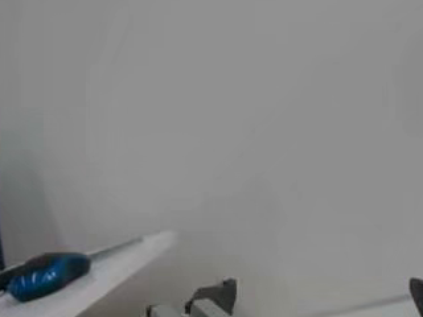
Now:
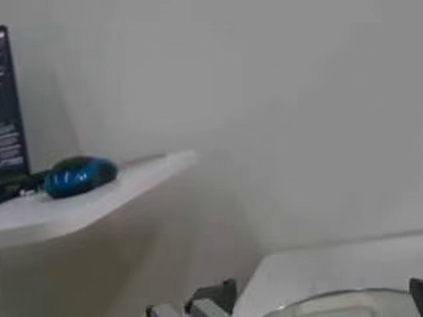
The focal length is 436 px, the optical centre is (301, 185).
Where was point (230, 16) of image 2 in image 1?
[203, 94]
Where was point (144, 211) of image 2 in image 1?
[128, 296]
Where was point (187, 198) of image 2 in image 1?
[171, 279]
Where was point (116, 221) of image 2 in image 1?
[99, 308]
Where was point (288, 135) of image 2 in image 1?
[270, 206]
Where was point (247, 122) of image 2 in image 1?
[228, 196]
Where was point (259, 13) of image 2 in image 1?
[232, 89]
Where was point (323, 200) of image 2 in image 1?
[311, 269]
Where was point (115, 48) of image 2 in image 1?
[91, 133]
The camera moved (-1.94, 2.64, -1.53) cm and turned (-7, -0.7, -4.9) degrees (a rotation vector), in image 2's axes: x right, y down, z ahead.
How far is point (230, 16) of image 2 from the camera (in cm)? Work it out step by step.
Match in image 1: (203, 94)
Lens distortion: small
Without the rotation = (203, 94) rotated by (7, 0.7, 4.9) degrees = (216, 29)
Parallax in x = 216 - 230 = -14 px
Pixels from centre = 216 - 301 = -85 px
Depth = (focal length * move right - pixels from centre * move ahead) / parallax = (436 * (-1.94) - (-85) * (-1.53)) / (-14) = (-845.84 - 130.05) / (-14) = -975.89 / (-14) = 69.7 cm
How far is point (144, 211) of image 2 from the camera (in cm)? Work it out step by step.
Match in image 1: (128, 296)
Lens distortion: small
Without the rotation = (128, 296) rotated by (7, 0.7, 4.9) degrees = (131, 226)
Parallax in y = 226 - 211 = 15 px
Pixels from centre = 226 - 185 = 41 px
Depth = (focal length * move down - pixels from centre * move ahead) / parallax = (436 * 2.64 - 41 * (-1.53)) / 15 = (1151.04 - (-62.73)) / 15 = 1213.77 / 15 = 80.9 cm
